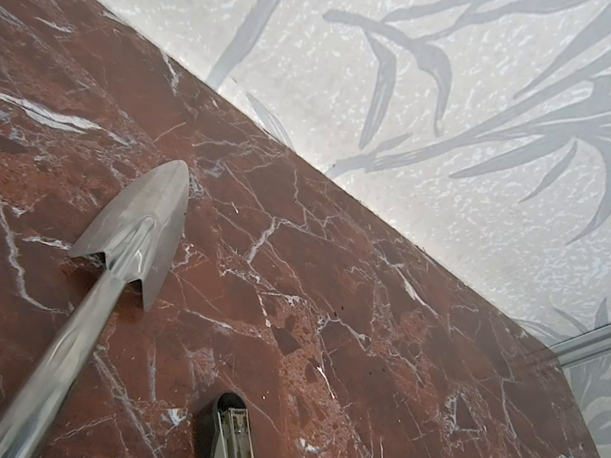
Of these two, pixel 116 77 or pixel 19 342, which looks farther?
pixel 116 77

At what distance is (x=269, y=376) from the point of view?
324 mm

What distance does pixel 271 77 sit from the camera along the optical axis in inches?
21.09

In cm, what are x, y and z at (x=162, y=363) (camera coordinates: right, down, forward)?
(-9.3, 8.2, 26.0)

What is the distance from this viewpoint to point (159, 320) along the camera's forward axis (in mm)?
275

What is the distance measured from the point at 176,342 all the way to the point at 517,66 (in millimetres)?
492

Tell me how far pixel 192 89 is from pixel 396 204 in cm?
34.8

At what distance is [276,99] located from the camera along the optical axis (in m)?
0.556

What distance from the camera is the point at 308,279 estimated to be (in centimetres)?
43.0

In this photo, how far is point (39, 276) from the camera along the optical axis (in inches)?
8.99

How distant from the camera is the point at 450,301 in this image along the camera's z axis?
65.2cm

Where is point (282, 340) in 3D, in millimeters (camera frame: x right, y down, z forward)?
(-21, 88, 355)

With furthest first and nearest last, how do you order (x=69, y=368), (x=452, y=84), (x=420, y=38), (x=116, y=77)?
(x=452, y=84) → (x=420, y=38) → (x=116, y=77) → (x=69, y=368)

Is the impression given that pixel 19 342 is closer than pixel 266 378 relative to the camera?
Yes

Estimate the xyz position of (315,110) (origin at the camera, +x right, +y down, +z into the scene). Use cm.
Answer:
(0.7, -14.1, 56.9)

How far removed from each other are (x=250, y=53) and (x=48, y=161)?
303 millimetres

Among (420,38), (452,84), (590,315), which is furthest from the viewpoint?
(590,315)

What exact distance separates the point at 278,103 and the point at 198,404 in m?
0.391

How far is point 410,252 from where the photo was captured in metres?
0.644

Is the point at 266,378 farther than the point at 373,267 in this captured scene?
No

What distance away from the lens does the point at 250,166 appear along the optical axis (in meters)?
0.465

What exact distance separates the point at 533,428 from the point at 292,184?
1.468 feet

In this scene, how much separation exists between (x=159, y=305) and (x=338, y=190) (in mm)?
351
